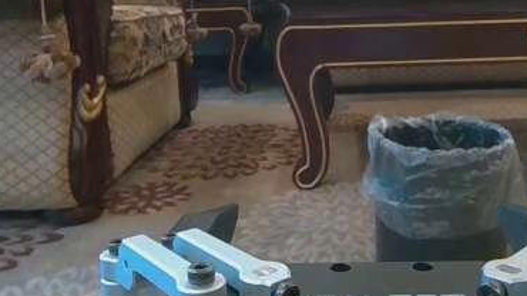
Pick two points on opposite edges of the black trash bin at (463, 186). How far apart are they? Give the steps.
Actual size ≈ 24.6 cm
Edges: (363, 189), (523, 185)
Apparent size = √((523 - 363)² + (189 - 185)²) = 160 px
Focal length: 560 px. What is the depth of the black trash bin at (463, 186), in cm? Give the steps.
Distance = focal length · actual size / apparent size = 560 · 24.6 / 160 = 86.1 cm
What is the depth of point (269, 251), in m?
1.088
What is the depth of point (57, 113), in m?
1.168
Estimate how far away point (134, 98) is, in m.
1.532
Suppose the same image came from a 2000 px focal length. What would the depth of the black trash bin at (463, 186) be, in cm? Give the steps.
Distance = focal length · actual size / apparent size = 2000 · 24.6 / 160 = 307.5 cm
